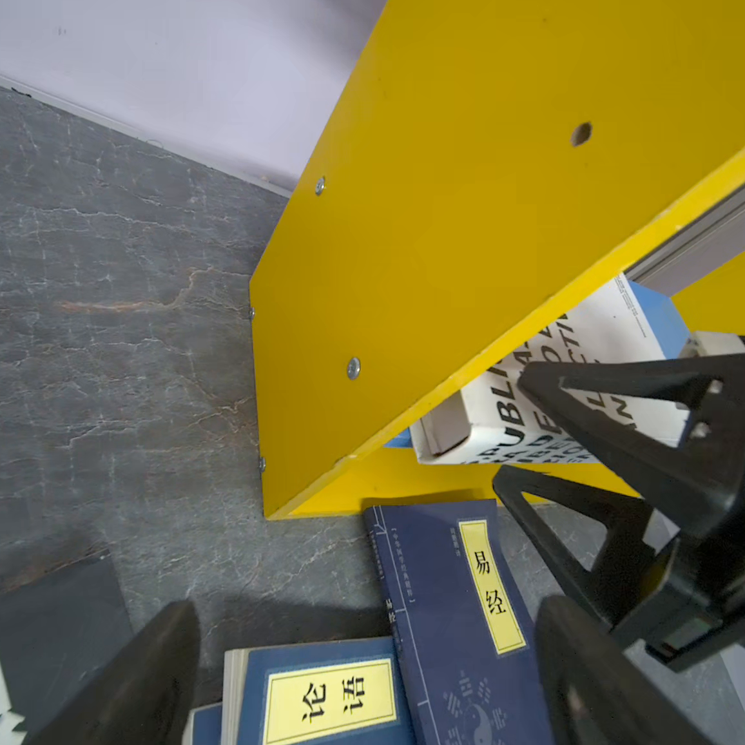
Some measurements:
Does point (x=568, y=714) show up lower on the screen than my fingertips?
yes
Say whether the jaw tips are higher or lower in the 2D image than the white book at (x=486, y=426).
lower
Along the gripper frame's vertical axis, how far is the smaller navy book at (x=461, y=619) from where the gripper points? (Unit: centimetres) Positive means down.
20.4
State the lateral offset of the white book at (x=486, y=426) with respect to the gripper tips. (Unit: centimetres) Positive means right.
5.4
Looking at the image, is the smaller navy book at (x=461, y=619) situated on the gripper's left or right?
right
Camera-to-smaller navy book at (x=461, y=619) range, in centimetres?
32.1
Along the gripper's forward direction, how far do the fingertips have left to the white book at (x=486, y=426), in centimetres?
8.9
